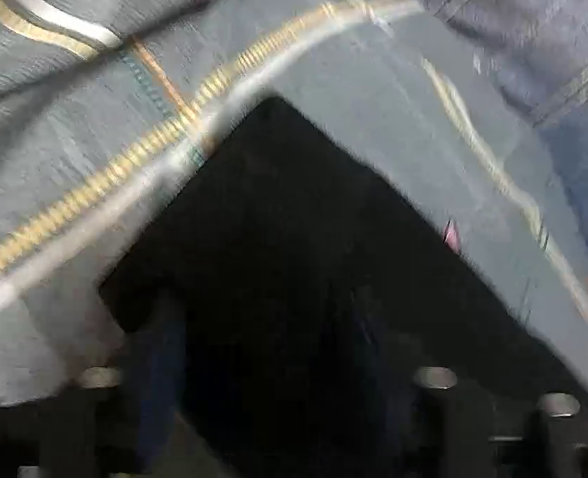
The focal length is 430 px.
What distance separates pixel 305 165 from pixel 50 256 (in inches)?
4.06

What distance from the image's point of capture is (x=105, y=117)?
0.133 m

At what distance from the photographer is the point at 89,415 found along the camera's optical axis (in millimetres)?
64

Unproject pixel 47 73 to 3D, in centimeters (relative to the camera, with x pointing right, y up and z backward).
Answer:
(-8.5, 5.5, -12.3)

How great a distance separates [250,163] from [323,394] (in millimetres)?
88

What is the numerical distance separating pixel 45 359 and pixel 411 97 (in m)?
0.228

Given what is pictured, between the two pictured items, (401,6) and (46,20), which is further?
(401,6)

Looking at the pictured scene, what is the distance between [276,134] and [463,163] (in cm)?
13.4

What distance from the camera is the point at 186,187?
5.79 inches

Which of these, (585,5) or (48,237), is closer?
(48,237)

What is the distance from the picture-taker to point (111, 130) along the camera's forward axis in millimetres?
134

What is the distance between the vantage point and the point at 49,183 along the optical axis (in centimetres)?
11.6

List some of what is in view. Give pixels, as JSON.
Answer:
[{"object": "black pants", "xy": [300, 210]}]

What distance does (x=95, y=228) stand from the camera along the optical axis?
0.398 ft

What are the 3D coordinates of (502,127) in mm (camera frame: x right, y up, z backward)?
(169, 84, -309)

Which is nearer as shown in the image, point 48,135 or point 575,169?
point 48,135

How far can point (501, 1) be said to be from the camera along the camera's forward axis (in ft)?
1.120

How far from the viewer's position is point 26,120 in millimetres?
116
